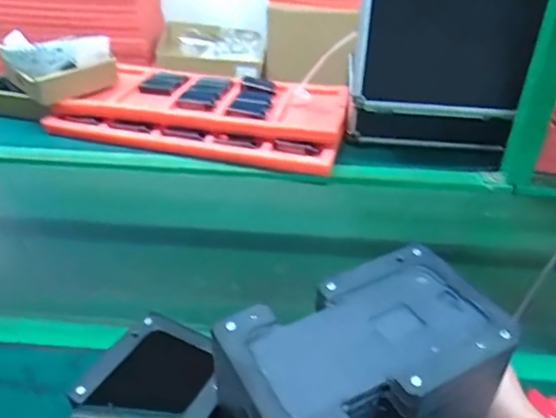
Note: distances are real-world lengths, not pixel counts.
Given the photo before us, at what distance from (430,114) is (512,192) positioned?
190 millimetres

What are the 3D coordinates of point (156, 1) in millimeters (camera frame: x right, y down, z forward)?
(-455, -775, 1925)

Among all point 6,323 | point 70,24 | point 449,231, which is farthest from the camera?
point 70,24

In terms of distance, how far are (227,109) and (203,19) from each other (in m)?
1.467

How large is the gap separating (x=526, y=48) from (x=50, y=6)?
1704 mm

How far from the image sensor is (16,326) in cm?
60.3

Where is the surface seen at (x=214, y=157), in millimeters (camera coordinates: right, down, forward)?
(-115, -93, 931)

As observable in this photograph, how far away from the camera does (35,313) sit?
624 millimetres

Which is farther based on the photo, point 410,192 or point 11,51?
point 11,51

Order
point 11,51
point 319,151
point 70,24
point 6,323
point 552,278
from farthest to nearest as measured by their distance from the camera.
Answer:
1. point 70,24
2. point 11,51
3. point 319,151
4. point 552,278
5. point 6,323

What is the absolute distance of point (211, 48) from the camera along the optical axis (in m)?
2.048

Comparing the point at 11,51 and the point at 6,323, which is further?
the point at 11,51

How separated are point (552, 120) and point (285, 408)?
75.0 cm

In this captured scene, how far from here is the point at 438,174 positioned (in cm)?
86.1

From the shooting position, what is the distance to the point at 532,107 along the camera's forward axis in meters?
0.844

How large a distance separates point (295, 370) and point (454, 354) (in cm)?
10.5

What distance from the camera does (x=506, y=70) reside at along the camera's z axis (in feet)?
2.852

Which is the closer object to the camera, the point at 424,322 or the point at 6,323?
the point at 424,322

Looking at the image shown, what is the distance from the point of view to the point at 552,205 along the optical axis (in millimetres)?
847

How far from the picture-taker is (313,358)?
33.9cm

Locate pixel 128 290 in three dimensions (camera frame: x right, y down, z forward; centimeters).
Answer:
(-19.1, 10.5, 65.8)

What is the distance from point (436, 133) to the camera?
3.016 feet

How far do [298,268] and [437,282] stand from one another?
31.7cm
